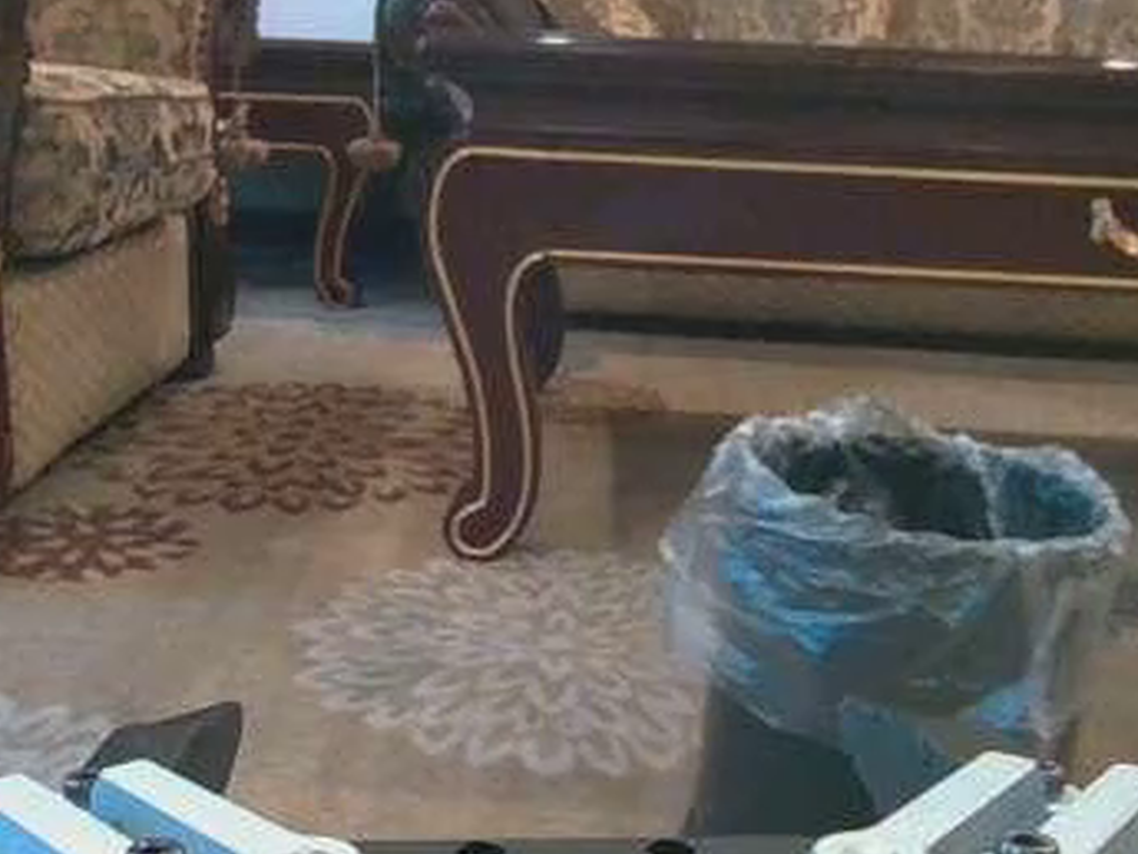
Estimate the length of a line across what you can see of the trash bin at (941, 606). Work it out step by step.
Real size ≈ 24.1 cm
Edge pixels: (669, 634), (1117, 588)
Apparent size = √((1117 − 669)² + (634 − 588)²) = 450 px
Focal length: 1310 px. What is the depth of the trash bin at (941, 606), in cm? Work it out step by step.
Depth = focal length × real size ÷ apparent size = 1310 × 24.1 ÷ 450 = 70.2 cm
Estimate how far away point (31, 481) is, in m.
1.51
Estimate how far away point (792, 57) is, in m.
1.16
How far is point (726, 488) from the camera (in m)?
0.74
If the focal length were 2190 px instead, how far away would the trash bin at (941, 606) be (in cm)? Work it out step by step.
Depth = focal length × real size ÷ apparent size = 2190 × 24.1 ÷ 450 = 117.3 cm
